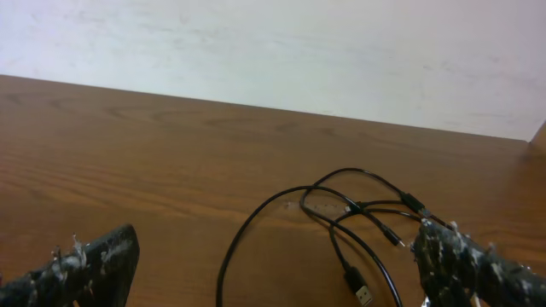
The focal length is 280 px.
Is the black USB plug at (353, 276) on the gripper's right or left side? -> Right
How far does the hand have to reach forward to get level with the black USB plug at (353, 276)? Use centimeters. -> 12.1 cm
